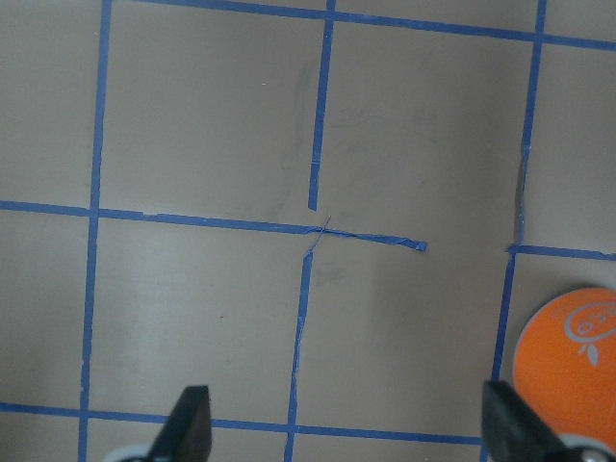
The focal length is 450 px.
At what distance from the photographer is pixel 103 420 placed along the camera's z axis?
51.8 cm

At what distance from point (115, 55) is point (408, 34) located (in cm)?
32.2

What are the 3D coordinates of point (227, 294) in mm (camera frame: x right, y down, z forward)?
(-93, 70, 510)

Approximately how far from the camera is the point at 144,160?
49.5cm

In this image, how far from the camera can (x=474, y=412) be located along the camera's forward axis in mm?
530

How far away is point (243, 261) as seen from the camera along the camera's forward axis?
0.508 m

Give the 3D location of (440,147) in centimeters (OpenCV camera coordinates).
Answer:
(14.8, -9.6, 50.4)

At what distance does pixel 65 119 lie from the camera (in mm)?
489

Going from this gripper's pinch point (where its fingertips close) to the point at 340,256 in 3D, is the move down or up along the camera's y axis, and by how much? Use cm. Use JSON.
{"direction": "up", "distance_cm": 3.0}

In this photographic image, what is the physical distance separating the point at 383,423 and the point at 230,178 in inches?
13.26

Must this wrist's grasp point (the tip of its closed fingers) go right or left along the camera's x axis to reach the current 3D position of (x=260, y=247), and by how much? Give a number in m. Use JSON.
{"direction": "left", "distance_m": 0.068}

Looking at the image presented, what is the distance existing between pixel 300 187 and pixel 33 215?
300 millimetres

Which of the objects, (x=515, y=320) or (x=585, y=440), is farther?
(x=515, y=320)

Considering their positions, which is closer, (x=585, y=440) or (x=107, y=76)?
(x=585, y=440)

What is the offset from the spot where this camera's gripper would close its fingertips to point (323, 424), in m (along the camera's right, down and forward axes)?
(0.005, 0.169, 0.366)

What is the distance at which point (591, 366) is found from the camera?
0.405 metres

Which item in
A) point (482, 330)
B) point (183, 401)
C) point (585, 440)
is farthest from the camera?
point (482, 330)

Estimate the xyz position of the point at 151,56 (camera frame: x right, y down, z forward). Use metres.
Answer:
(-0.172, -0.192, 0.486)

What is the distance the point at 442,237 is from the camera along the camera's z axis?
0.512 metres

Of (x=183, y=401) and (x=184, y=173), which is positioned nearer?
(x=183, y=401)

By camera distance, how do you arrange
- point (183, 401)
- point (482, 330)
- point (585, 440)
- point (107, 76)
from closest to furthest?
point (183, 401)
point (585, 440)
point (107, 76)
point (482, 330)

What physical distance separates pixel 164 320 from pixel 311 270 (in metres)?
0.178

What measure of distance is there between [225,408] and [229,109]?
0.343m

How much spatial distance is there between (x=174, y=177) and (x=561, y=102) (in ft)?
1.455

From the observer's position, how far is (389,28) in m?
0.491

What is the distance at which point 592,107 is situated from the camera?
50.5cm

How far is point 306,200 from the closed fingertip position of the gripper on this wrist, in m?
0.357
